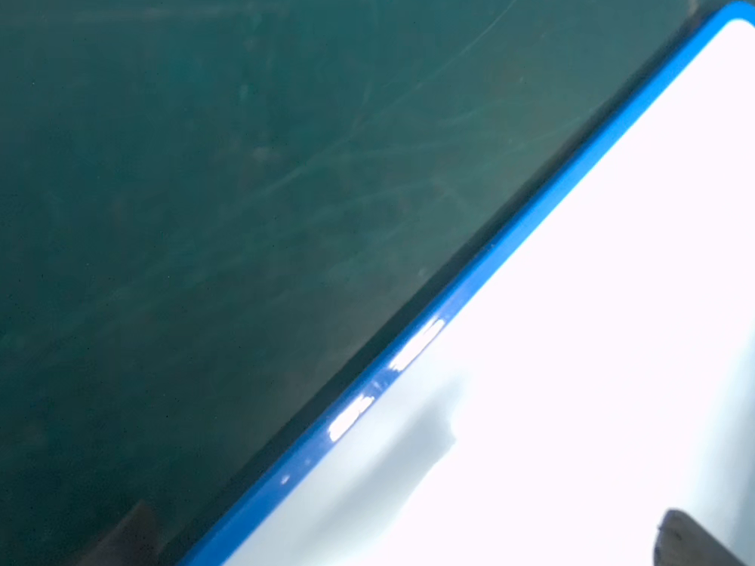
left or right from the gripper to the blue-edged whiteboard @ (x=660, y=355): right
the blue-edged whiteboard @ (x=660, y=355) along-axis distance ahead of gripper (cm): 5.8
